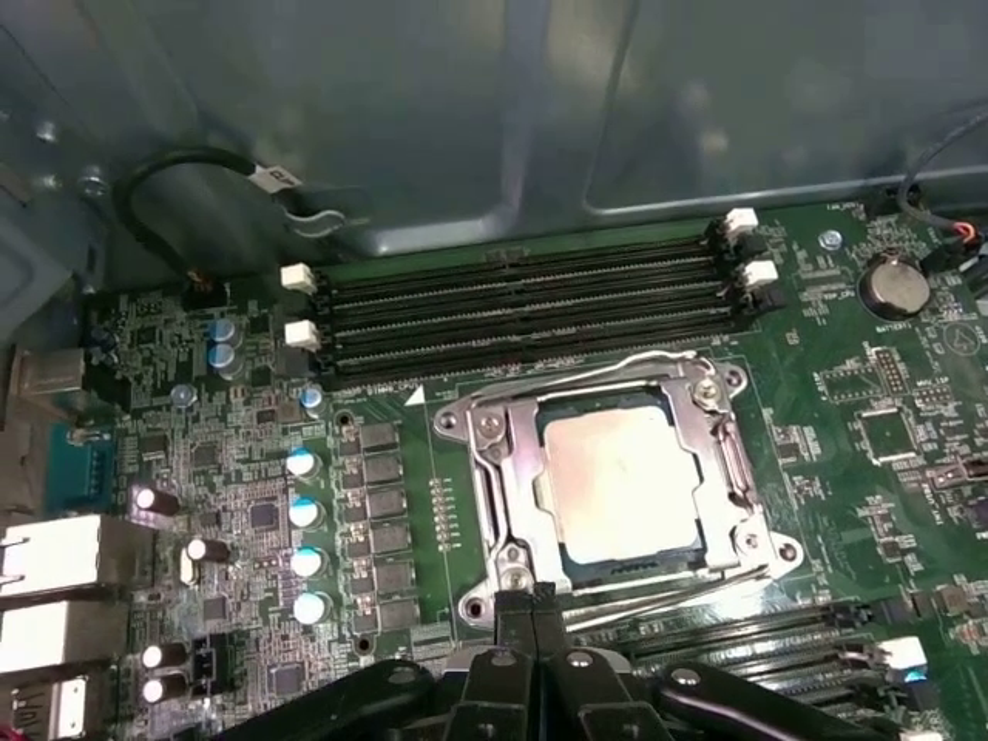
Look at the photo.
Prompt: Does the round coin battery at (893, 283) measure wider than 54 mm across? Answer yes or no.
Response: No.

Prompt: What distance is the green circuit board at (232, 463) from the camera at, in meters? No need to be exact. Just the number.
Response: 0.19

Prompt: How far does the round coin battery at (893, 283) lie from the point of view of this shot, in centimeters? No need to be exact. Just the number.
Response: 21

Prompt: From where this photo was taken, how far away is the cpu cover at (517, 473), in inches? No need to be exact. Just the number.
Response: 7

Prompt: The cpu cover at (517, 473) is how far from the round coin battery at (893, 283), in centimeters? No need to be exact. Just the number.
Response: 15

